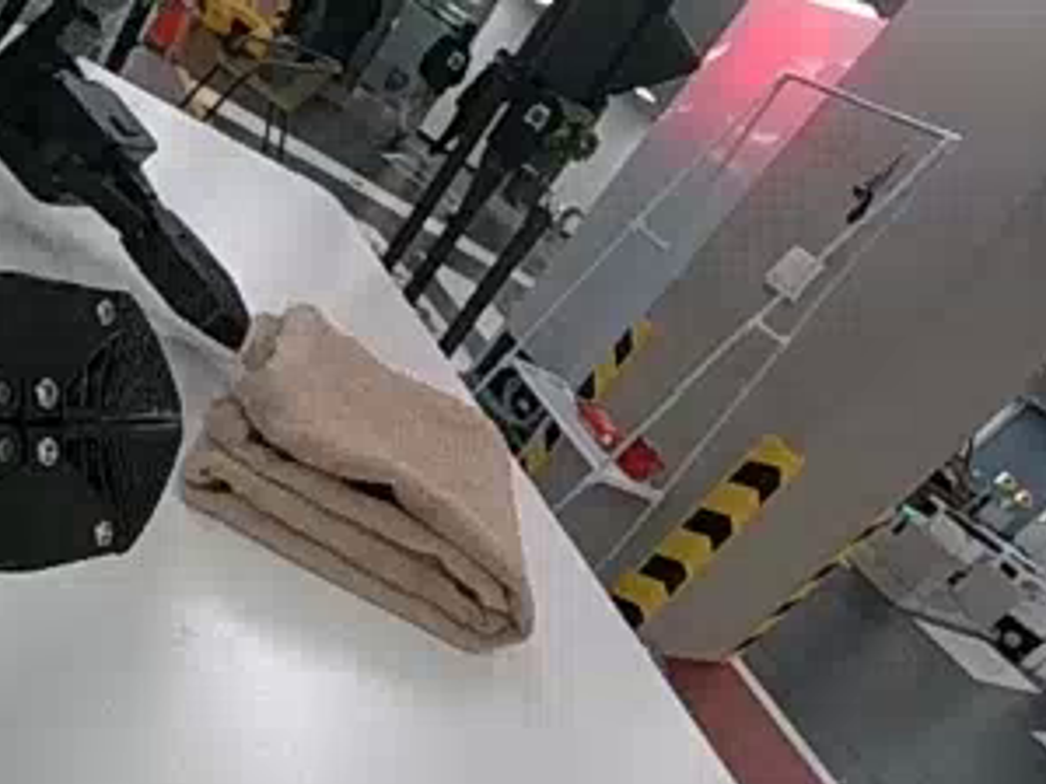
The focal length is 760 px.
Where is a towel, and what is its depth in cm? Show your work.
Location: (383, 456)
Opposite edges: (229, 393), (520, 553)
Apparent size = sqrt((520 - 229)^2 + (553 - 393)^2) = 332 px
Real size: about 16.5 cm
Depth = focal length * real size / apparent size = 760 * 16.5 / 332 = 37.8 cm
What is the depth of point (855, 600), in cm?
507.9
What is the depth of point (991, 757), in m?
4.042
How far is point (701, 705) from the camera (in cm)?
243.8
